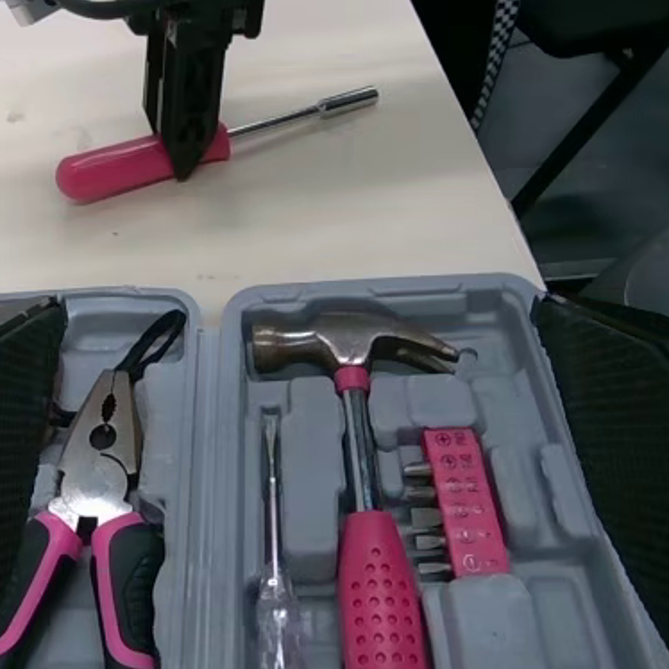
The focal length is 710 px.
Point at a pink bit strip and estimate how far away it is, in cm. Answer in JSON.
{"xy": [464, 496], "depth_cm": 21.1}
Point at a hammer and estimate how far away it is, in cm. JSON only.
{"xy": [347, 364], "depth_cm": 24.7}
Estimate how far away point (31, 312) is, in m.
0.09
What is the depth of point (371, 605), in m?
0.19
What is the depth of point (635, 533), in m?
0.08
